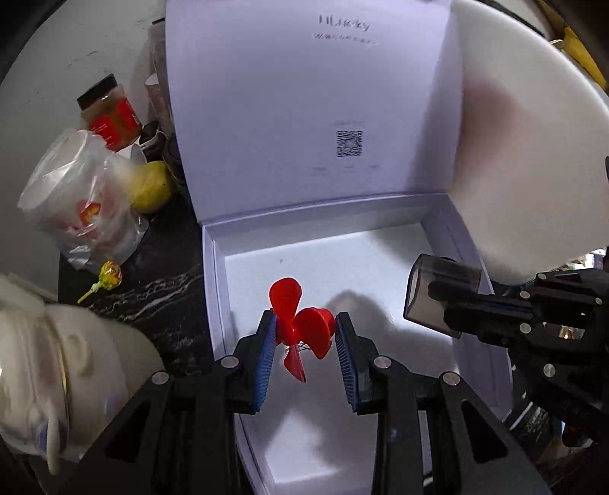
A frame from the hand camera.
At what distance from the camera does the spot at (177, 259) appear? 8.2 inches
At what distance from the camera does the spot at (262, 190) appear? 6.1 inches
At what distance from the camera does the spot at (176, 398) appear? 2.4 inches
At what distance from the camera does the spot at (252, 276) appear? 8.0 inches
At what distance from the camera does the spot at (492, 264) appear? 8.3 inches
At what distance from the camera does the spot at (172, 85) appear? 3.7 inches
